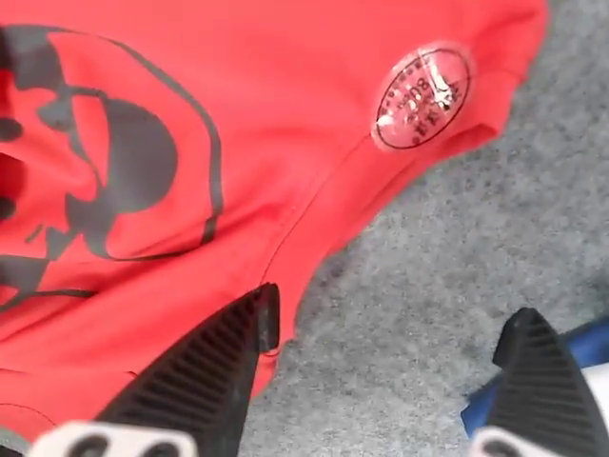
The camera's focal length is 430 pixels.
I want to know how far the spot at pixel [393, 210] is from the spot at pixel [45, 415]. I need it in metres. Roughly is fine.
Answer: ~0.20 m
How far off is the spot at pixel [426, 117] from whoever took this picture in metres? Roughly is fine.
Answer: ~0.15 m
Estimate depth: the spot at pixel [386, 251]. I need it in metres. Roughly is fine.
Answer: ~0.17 m
